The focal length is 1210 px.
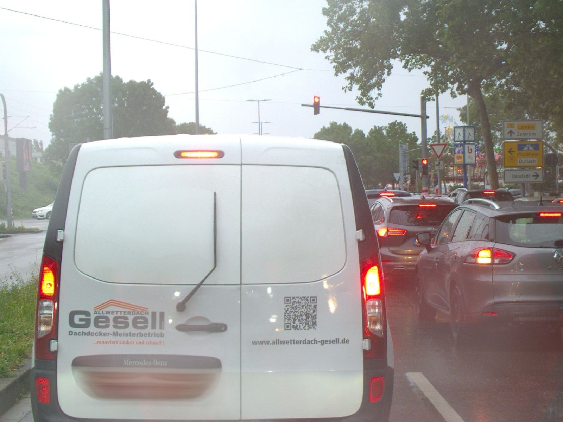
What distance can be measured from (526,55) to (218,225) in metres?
34.3

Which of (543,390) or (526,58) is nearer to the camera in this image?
(543,390)

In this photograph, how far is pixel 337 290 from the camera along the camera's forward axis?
217 inches

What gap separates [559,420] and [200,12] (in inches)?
283

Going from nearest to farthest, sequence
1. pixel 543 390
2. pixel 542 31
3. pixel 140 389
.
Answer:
pixel 140 389 → pixel 543 390 → pixel 542 31

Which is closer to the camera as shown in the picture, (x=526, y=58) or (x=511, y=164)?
(x=526, y=58)

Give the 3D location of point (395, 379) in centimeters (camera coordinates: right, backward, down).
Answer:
(53, -558, 77)

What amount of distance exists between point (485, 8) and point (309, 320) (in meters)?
30.6

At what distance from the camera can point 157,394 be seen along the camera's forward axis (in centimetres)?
545

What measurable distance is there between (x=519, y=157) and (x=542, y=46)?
612 centimetres

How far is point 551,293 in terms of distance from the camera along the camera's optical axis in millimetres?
11340

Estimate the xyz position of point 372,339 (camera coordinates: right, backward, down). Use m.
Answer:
(0.42, -5.53, 0.59)

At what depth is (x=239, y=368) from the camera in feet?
17.9

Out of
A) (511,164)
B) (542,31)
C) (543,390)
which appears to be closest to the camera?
(543,390)

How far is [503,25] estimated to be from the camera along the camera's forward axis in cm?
4367

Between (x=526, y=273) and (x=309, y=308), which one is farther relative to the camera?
(x=526, y=273)

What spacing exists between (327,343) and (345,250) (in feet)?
1.41

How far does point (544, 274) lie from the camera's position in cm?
1136

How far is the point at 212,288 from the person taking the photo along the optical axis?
18.0 ft

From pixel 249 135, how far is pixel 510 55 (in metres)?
34.2

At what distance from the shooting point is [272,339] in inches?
217

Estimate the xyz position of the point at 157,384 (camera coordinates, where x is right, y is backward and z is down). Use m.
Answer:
(-0.56, -5.45, 0.78)

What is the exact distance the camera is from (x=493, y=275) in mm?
11548
